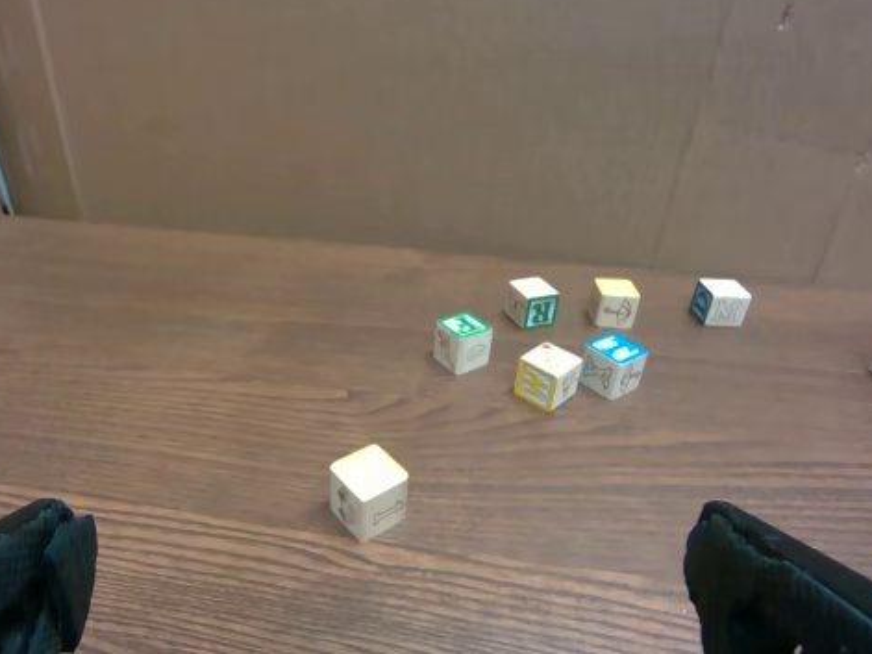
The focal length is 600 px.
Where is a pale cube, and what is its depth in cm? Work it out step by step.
Location: (371, 478)
Edge pixels: (332, 510), (406, 473)
Size in the image = √((406 − 332)² + (510 − 473)²) = 83 px
True size ≈ 4.4 cm
Distance from the camera = focal length × true size ÷ size in the image = 600 × 4.4 ÷ 83 = 31.8 cm
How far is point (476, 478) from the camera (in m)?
0.340
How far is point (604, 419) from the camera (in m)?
0.389
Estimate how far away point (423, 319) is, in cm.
49.6
